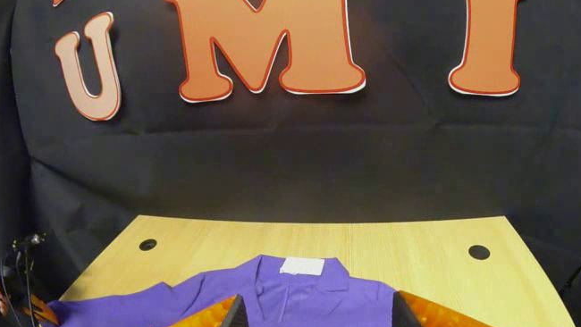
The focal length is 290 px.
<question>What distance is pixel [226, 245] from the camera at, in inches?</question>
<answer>26 in</answer>
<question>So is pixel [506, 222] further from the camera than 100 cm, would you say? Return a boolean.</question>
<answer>False</answer>
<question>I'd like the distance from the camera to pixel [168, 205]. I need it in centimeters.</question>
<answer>74 cm</answer>
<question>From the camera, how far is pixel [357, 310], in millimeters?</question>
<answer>431 mm</answer>
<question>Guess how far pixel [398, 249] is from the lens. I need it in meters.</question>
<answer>0.59 m</answer>
